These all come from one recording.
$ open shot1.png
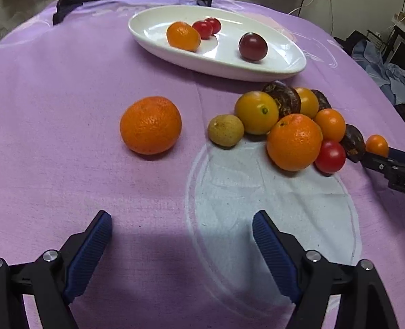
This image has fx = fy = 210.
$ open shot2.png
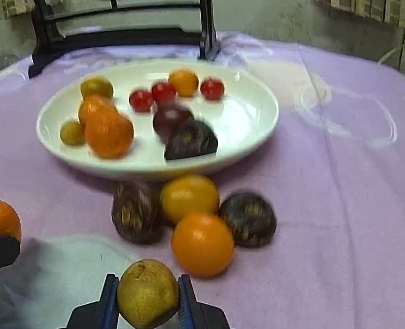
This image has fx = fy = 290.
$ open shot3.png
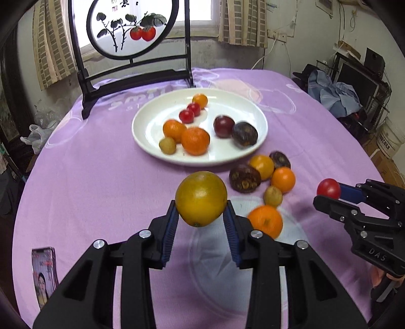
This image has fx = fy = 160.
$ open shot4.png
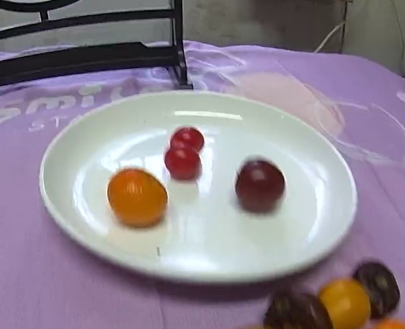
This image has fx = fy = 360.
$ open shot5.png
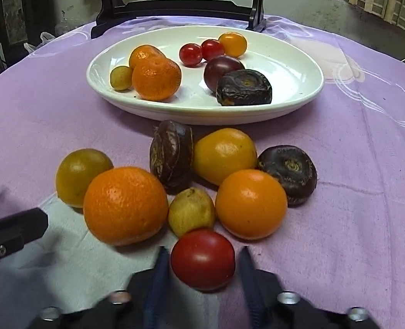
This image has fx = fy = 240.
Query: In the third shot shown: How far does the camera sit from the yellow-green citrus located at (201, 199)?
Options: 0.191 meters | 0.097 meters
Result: 0.097 meters
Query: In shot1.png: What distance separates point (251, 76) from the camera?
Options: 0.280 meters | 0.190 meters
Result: 0.190 meters
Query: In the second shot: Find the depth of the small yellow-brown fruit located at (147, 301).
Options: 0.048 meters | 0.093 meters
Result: 0.093 meters
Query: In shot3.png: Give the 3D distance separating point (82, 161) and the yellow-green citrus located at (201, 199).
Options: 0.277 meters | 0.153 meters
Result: 0.277 meters
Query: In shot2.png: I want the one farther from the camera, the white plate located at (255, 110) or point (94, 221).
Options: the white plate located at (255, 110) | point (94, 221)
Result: the white plate located at (255, 110)
